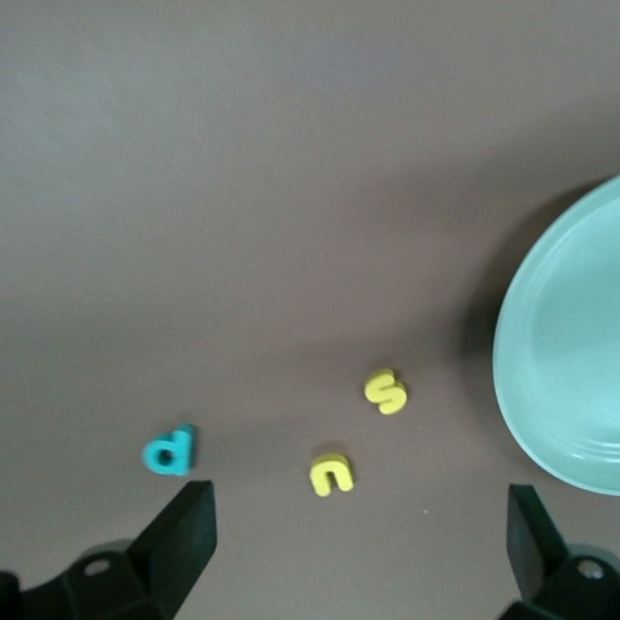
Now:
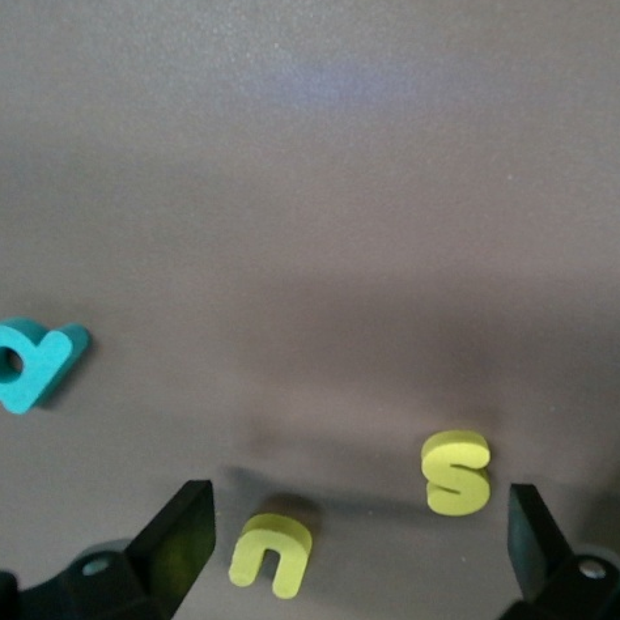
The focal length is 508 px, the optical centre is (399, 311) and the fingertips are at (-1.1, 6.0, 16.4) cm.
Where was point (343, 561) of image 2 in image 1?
[364, 460]
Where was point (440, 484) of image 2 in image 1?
[380, 400]
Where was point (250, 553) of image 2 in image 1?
[319, 478]
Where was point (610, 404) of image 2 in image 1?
[434, 322]
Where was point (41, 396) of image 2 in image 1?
[188, 463]
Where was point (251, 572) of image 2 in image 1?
[325, 486]
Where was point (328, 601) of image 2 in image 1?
[368, 481]
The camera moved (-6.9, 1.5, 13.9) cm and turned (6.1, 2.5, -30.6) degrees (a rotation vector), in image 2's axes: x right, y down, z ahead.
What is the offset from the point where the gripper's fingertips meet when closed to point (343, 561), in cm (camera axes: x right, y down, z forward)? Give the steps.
Same point in image 1: (364, 460)
Lens distortion: small
Without the rotation = (364, 460) rotated by (-6.1, -2.5, 30.6) degrees = (252, 473)
Shift in x = 252 - 343 = -91 px
Pixels from centre = 252 - 399 = -147 px
Depth = (focal length * move right - pixels from centre * move ahead) / shift = (508 * (-6.9) - (-147) * 13.9) / (-91) = (-3505.2 - (-2043.3)) / (-91) = -1461.9 / (-91) = 16.1 cm
Right of the camera = (x - centre x) * depth / focal length = (343 - 399) * 16.1 / 508 = -1.8 cm
Down from the camera = (y - centre y) * depth / focal length = (561 - 311) * 16.1 / 508 = 7.9 cm
From the fingertips = (right, down, depth) - fingertips = (-1.8, 7.9, 16.1) - (-1.1, 6.0, 16.4) = (-0.7, 1.9, -0.3) cm
Is that point where the fingertips would close? no
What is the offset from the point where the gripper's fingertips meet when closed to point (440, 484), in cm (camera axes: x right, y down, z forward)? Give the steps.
Same point in image 1: (380, 400)
Lens distortion: small
Without the rotation = (380, 400) rotated by (-6.1, -2.5, 30.6) degrees = (300, 426)
Shift in x = 300 - 440 = -140 px
Pixels from centre = 300 - 399 = -99 px
Depth = (focal length * move right - pixels from centre * move ahead) / shift = (508 * (-6.9) - (-99) * 13.9) / (-140) = (-3505.2 - (-1376.1)) / (-140) = -2129.1 / (-140) = 15.2 cm
Right of the camera = (x - centre x) * depth / focal length = (440 - 399) * 15.2 / 508 = 1.2 cm
Down from the camera = (y - centre y) * depth / focal length = (484 - 311) * 15.2 / 508 = 5.2 cm
From the fingertips = (right, down, depth) - fingertips = (1.2, 5.2, 15.2) - (-1.1, 6.0, 16.4) = (2.3, -0.8, -1.2) cm
Is that point where the fingertips would close? maybe
